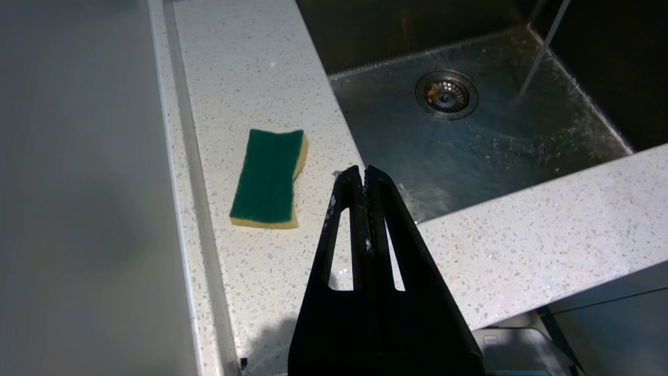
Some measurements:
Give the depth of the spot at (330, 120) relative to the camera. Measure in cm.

About 41.1 centimeters

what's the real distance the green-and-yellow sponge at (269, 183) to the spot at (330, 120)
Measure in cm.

About 10.6 centimeters

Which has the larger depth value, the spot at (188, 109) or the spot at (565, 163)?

The spot at (565, 163)

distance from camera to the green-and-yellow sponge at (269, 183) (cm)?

About 36.6 centimeters

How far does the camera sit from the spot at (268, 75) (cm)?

About 45.0 centimeters

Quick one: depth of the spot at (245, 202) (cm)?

About 35.4 centimeters

